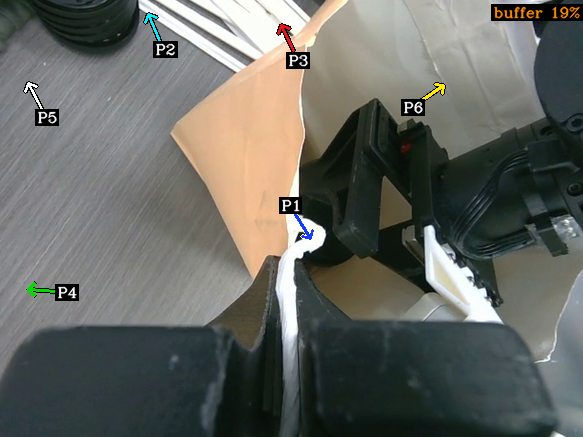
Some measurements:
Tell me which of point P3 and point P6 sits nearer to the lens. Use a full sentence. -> In the depth comparison of point P3 and point P6, the closer one is point P6.
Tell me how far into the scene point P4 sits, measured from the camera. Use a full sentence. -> The camera is separated from point P4 by 33.7 cm.
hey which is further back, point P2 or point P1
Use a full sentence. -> Comparing how far point P2 and point P1 are from the camera, the farther is point P2.
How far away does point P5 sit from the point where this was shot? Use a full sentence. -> Point P5 lies at roughly 33.9 cm from the camera.
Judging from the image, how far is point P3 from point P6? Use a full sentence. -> distance from point P3 to point P6 is roughly 23.3 cm
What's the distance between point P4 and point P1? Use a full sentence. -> The Euclidean distance from point P4 to point P1 measures 33.3 cm.
